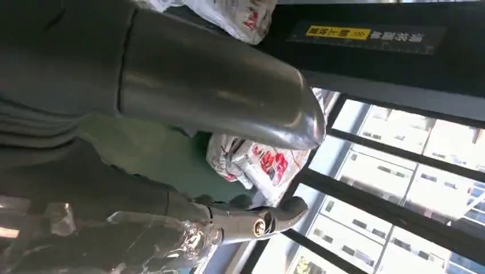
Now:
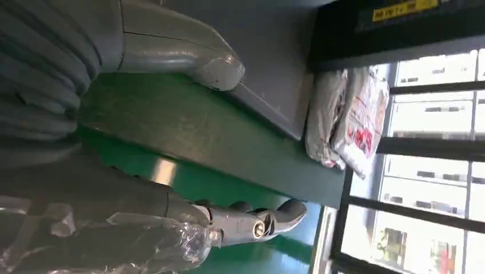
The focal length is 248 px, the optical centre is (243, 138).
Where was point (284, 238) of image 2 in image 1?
hidden
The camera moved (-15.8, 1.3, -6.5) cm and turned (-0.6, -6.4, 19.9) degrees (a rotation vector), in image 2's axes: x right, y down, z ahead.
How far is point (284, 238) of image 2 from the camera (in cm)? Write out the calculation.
Same point in image 1: hidden, so can't triangulate
Estimated depth ~ 65.8 cm
